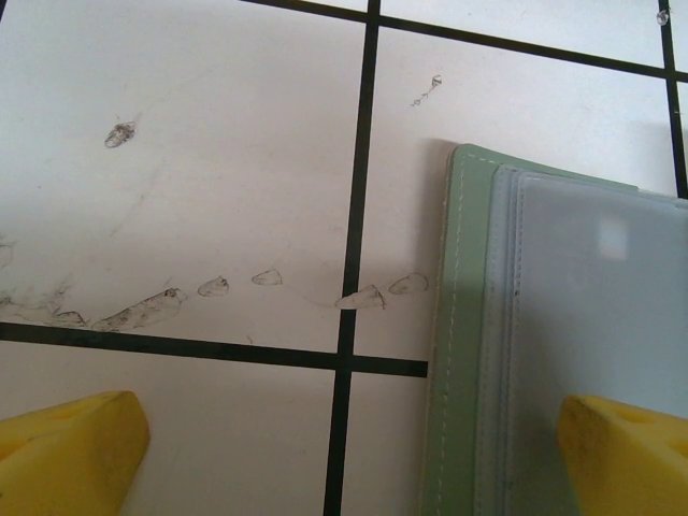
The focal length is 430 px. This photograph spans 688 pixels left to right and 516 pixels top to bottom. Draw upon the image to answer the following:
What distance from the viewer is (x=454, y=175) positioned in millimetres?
117

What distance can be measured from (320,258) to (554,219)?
6.3 cm

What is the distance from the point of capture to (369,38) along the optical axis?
12.5 centimetres

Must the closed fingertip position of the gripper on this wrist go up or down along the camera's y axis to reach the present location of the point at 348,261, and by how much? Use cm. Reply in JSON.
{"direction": "up", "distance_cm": 3.4}

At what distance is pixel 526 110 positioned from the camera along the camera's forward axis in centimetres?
12.7

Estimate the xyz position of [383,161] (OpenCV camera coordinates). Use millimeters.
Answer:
(11, -27, 117)

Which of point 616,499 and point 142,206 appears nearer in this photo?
point 616,499

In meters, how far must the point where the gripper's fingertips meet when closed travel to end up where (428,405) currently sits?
0.022

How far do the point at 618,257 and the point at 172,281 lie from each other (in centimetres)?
11.5

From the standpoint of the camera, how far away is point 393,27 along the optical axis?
0.416 feet

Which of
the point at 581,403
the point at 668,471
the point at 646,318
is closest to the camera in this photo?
the point at 668,471

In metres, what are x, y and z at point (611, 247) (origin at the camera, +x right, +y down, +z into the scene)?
(0.071, -0.003, 0.112)

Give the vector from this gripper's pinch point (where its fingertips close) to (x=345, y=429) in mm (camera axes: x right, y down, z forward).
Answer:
(-1, 6, 7)

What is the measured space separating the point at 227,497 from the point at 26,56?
120 millimetres

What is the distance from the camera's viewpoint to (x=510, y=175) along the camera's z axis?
0.116 m

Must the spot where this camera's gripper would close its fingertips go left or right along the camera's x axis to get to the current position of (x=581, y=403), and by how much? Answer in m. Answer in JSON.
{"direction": "right", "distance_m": 0.047}

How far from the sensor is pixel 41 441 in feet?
0.227

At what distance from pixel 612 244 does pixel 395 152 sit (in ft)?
0.207

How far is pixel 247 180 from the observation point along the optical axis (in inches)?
4.34

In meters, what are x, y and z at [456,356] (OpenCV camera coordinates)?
(0.028, 0.023, 0.103)

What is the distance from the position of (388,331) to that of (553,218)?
0.053 m

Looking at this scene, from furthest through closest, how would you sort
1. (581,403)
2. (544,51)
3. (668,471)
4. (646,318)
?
(544,51)
(646,318)
(581,403)
(668,471)

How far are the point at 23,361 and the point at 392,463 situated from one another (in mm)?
87

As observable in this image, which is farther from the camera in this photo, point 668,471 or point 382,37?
point 382,37

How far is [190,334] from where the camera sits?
0.100 meters

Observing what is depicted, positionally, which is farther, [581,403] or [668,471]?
[581,403]

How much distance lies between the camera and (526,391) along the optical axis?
4.01 inches
